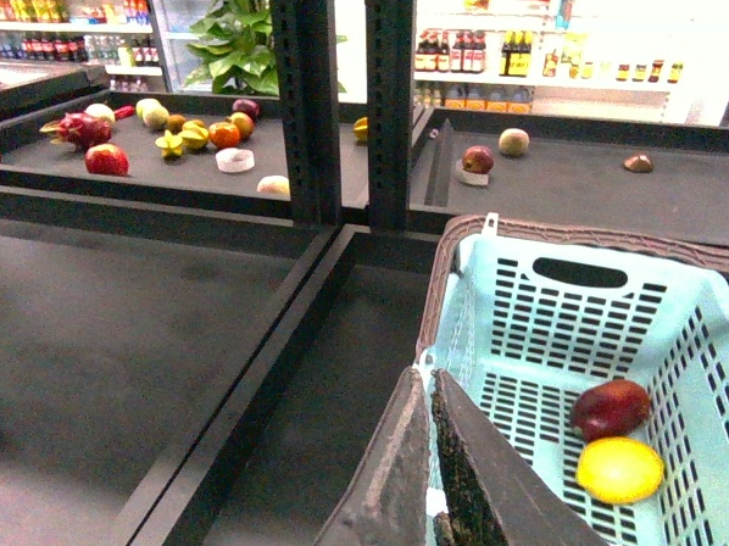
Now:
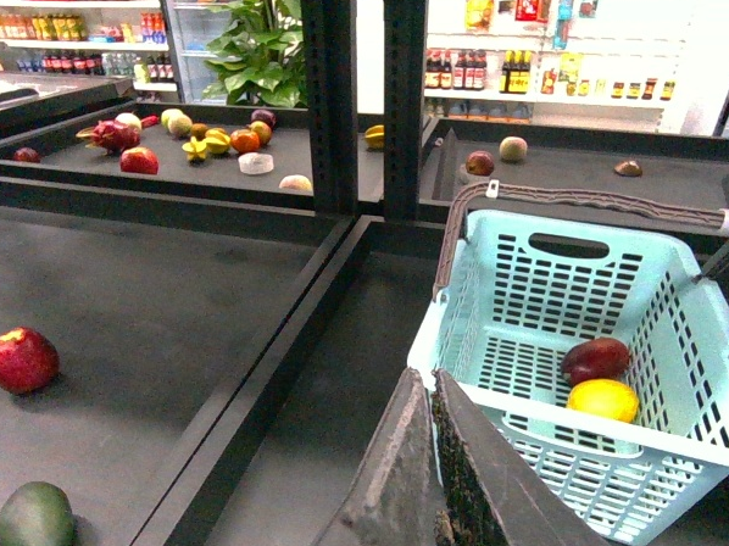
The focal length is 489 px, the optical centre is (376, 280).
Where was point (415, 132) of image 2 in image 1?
[402, 131]
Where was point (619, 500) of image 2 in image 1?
out of view
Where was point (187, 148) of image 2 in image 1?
[160, 143]
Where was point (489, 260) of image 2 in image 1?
[487, 287]
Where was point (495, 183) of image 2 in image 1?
[493, 217]
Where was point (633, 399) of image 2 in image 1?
[656, 462]
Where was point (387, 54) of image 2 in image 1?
[369, 43]
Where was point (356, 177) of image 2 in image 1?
[339, 180]
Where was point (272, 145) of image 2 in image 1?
[254, 139]
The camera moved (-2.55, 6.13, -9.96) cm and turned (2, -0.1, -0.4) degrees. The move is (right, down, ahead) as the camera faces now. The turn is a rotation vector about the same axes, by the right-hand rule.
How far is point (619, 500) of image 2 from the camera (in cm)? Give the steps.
Same point in image 1: out of view, so can't triangulate
Depth ~ 43.5 cm
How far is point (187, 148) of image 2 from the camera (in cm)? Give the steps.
Same point in image 1: (160, 143)
Lens distortion: small
With the camera's turn undone = (160, 143) rotated by (-2, 0.1, 0.4) degrees = (164, 160)
Parallax in x = 164 - 187 = -23 px
Pixels from centre = 164 - 376 = -212 px
Depth = (focal length * move right - pixels from centre * move ahead) / parallax = (489 * (-2.55) - (-212) * (-9.96)) / (-23) = (-1246.95 - 2111.52) / (-23) = -3358.47 / (-23) = 146.0 cm
